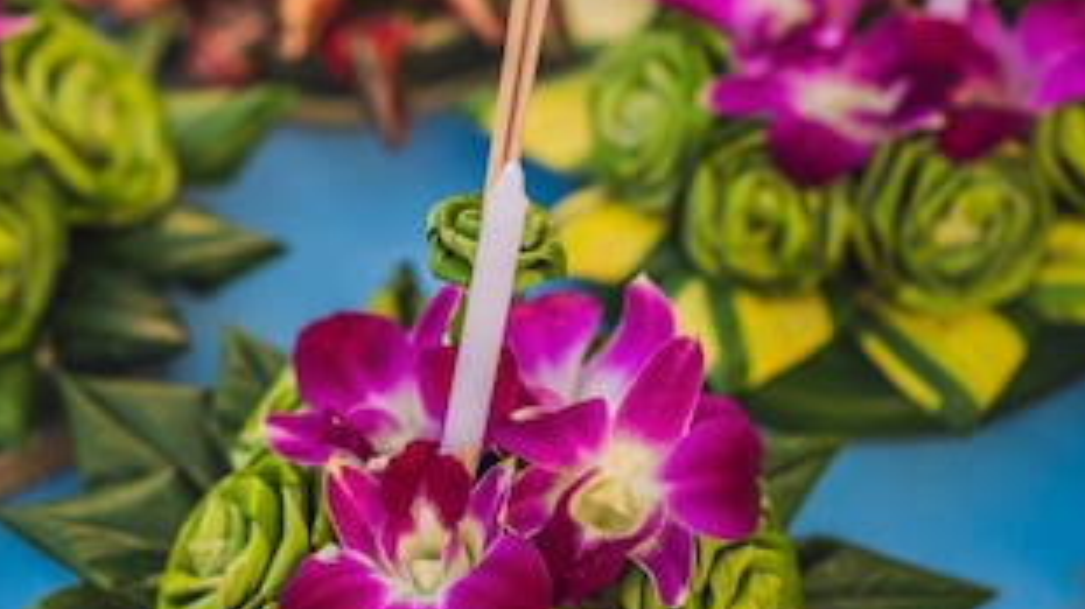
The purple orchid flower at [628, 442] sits 706 mm from the camera.
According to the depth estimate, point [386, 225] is 970 mm from the camera.
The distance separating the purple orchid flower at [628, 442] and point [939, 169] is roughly 166 mm.
